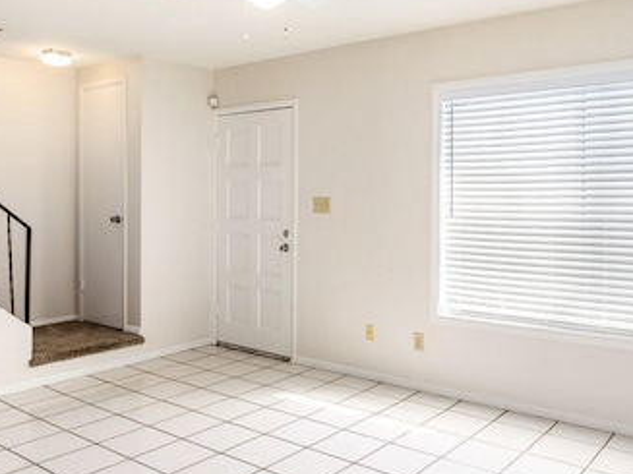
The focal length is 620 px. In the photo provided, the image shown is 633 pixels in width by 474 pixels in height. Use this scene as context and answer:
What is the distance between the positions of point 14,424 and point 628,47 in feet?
14.1

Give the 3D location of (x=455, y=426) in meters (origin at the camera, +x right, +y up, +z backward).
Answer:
(0.86, -1.15, -3.74)

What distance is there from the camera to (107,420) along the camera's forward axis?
3975 mm

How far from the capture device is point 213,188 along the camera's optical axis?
583 centimetres

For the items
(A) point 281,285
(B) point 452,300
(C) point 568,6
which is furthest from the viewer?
(A) point 281,285

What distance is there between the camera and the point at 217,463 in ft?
10.8

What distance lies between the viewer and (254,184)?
5472 mm

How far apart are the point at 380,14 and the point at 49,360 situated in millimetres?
3467

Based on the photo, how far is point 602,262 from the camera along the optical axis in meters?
3.55

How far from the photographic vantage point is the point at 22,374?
4.67 metres

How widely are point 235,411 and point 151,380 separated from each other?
3.40ft

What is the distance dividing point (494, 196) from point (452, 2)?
1.26 meters

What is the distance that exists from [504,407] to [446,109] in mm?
2044

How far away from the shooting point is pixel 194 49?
4.97 metres

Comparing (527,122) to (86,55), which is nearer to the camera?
(527,122)

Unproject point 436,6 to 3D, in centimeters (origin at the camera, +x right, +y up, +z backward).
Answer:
(75, 143, -371)

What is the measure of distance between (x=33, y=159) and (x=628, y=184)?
16.4 ft

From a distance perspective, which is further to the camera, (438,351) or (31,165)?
(31,165)

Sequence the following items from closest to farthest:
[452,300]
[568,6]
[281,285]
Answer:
[568,6], [452,300], [281,285]

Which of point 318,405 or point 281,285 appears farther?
point 281,285

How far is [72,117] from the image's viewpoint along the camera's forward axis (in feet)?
19.8

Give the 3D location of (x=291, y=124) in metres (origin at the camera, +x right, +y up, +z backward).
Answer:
(-0.20, 0.94, -5.13)

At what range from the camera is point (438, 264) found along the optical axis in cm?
427
